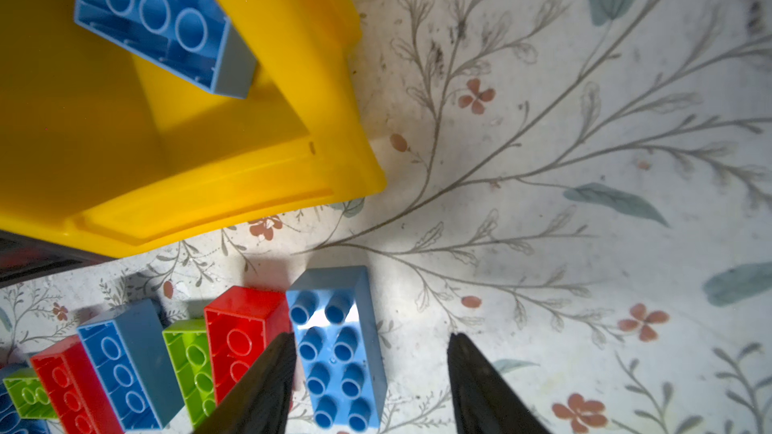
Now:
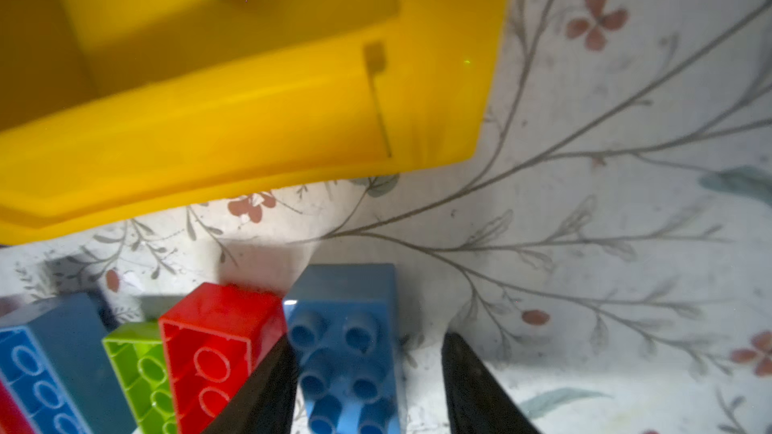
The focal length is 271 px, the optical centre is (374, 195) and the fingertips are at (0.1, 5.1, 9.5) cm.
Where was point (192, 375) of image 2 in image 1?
[225, 352]
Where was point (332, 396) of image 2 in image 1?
[322, 363]
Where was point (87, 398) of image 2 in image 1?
[149, 380]
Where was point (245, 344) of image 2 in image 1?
[261, 323]
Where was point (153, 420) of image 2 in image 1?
[195, 399]
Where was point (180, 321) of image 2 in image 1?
[217, 310]
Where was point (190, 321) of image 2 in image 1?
[224, 309]
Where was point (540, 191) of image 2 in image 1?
[459, 207]
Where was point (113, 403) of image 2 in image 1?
[167, 385]
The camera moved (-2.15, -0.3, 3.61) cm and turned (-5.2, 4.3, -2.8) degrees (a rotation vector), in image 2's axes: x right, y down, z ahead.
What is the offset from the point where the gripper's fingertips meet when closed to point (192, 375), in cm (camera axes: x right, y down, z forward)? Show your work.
Same point in image 1: (225, 352)
Lens distortion: small
Without the rotation = (225, 352) rotated by (5.2, -4.3, 2.8) degrees = (198, 319)
Shift in y = 319 − 375 = -56 px
Pixels from centre = 319 − 195 = 124 px
Depth = (focal length × move down − pixels from centre × move ahead) ÷ shift = (271 × (-0.3) − 124 × 3.61) ÷ (-56) = (-81.3 − 447.64) ÷ (-56) = -528.94 ÷ (-56) = 9.4 cm
Right of the camera ≈ -6.4 cm
Down from the camera ≈ 5.9 cm
From the fingertips = (right, down, depth) − fingertips = (-6.4, 5.9, 9.4) − (0.1, 5.1, 9.5) = (-6.5, 0.8, -0.1) cm
Is that point where the fingertips would close? no
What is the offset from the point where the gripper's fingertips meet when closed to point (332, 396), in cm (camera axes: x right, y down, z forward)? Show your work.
Same point in image 1: (322, 363)
Lens distortion: small
Without the rotation = (322, 363) rotated by (5.2, -4.3, 2.8) degrees = (296, 330)
Shift in y = 330 − 396 = -66 px
Pixels from centre = 330 − 195 = 135 px
Depth = (focal length × move down − pixels from centre × move ahead) ÷ shift = (271 × (-0.3) − 135 × 3.61) ÷ (-66) = (-81.3 − 487.35) ÷ (-66) = -568.65 ÷ (-66) = 8.6 cm
Right of the camera ≈ -1.3 cm
Down from the camera ≈ 6.0 cm
From the fingertips = (right, down, depth) − fingertips = (-1.3, 6.0, 8.6) − (0.1, 5.1, 9.5) = (-1.4, 0.9, -0.9) cm
Is that point where the fingertips would close? yes
